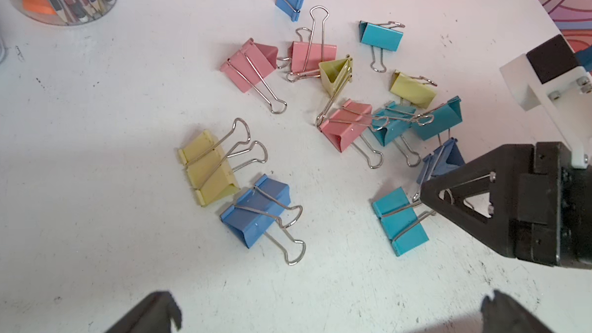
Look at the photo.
Comparing the yellow clip at (414, 90) and the pink metal binder clip at (246, 67), the object at the smaller distance from the gripper's fingertips is the pink metal binder clip.
In this picture, the blue clip at (447, 115) is positioned, with respect to the pink metal binder clip at (246, 67), to the right.
